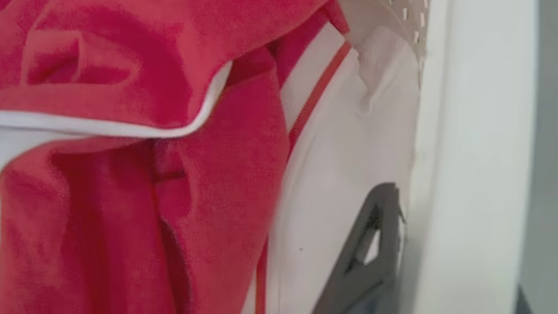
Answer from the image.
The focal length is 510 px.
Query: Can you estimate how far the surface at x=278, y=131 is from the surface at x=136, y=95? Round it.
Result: 4 cm
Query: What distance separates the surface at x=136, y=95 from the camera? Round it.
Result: 15 cm
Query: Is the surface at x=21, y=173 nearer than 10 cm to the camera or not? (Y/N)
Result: N
